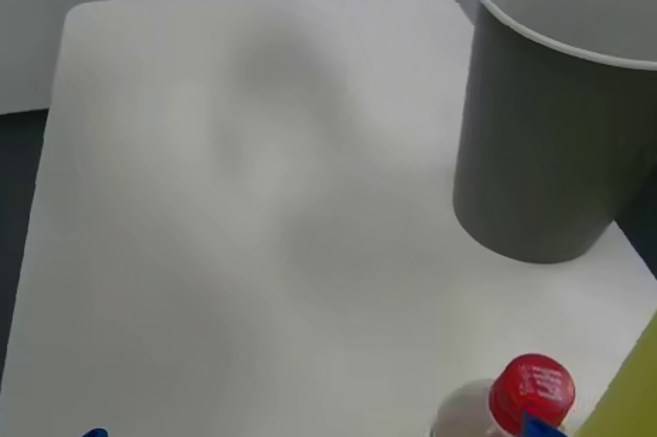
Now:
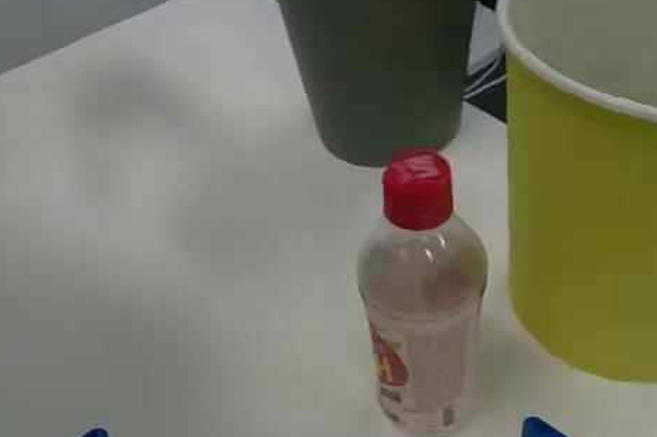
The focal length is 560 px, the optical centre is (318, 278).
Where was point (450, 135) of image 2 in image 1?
[581, 251]
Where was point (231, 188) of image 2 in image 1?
[348, 213]
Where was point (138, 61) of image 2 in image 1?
[312, 35]
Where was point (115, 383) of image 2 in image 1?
[171, 365]
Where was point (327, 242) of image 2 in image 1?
[417, 312]
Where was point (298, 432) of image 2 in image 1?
out of view
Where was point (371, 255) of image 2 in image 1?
[456, 417]
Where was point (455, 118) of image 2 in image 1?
[595, 239]
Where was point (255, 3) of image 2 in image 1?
[447, 18]
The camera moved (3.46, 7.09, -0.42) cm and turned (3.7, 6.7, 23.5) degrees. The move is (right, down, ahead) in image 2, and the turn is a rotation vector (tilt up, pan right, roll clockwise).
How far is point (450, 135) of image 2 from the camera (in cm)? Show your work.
Same point in image 1: (581, 251)
Lens distortion: small
Corrected for the turn = (581, 251) rotated by (-3.7, -6.7, -23.5) degrees = (482, 202)
Parallax in y = 202 - 135 = 67 px
Pixels from centre = 202 - 278 = -76 px
Depth = (focal length · move down - pixels from centre · move ahead) / parallax = (560 · 7.09 - (-76) · (-0.42)) / 67 = (3970.4 - 31.92) / 67 = 3938.48 / 67 = 58.8 cm
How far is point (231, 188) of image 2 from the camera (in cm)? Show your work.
Same point in image 1: (348, 213)
Lens distortion: small
Corrected for the turn = (348, 213) rotated by (-3.7, -6.7, -23.5) degrees = (263, 255)
Parallax in y = 255 - 188 = 67 px
Pixels from centre = 255 - 278 = -23 px
Depth = (focal length · move down - pixels from centre · move ahead) / parallax = (560 · 7.09 - (-23) · (-0.42)) / 67 = (3970.4 - 9.66) / 67 = 3960.74 / 67 = 59.1 cm
